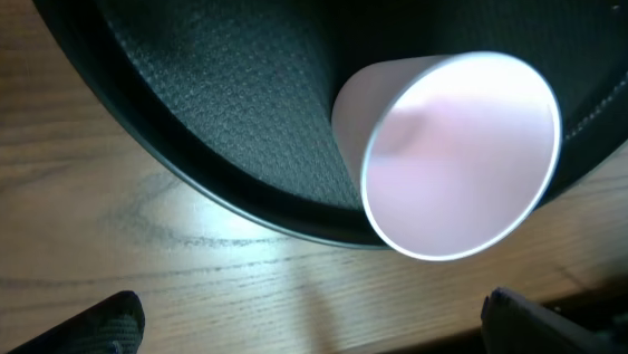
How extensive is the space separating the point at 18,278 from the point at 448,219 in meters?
0.231

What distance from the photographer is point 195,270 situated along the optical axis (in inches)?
8.73

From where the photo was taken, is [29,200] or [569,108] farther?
[569,108]

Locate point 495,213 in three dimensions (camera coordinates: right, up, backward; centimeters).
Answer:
(7.2, -1.5, -14.3)

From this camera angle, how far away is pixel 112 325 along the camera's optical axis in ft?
0.262

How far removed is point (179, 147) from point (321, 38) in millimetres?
89

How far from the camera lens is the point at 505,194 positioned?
5.65 inches

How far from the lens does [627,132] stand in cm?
21.9

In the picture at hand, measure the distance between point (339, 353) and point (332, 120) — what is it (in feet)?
0.605

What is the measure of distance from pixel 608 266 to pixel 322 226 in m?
0.260

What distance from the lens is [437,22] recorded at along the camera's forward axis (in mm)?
190

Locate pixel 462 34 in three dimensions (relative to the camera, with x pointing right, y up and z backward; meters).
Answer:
(0.080, 0.077, -0.195)

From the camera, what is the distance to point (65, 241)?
0.198 meters

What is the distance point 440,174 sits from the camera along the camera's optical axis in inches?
6.85

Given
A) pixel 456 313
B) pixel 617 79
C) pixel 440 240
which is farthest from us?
pixel 456 313

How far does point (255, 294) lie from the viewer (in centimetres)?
23.7

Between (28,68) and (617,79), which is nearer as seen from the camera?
(28,68)

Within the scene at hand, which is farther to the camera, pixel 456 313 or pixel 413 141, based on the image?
pixel 456 313

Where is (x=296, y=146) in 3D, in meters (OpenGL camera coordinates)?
(-0.010, 0.017, -0.200)

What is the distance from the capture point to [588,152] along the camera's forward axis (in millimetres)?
225

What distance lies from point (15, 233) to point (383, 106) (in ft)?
0.668

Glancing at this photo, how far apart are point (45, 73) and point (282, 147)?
4.58 inches

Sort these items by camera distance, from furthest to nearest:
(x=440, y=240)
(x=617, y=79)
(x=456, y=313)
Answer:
1. (x=456, y=313)
2. (x=617, y=79)
3. (x=440, y=240)
